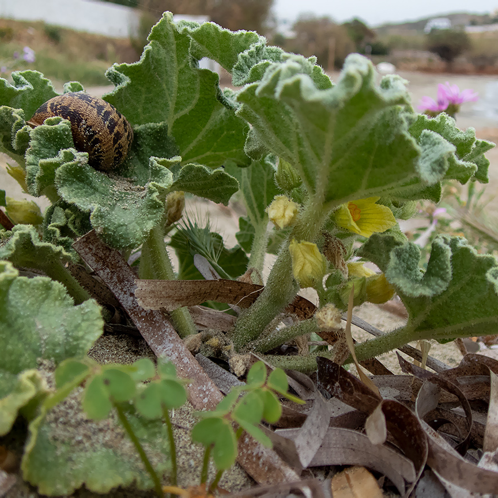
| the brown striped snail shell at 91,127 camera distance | 19.6cm. |
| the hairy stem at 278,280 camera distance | 19.6cm. |
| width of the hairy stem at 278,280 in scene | 1.0cm. |
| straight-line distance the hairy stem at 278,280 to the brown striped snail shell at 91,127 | 7.3cm. |
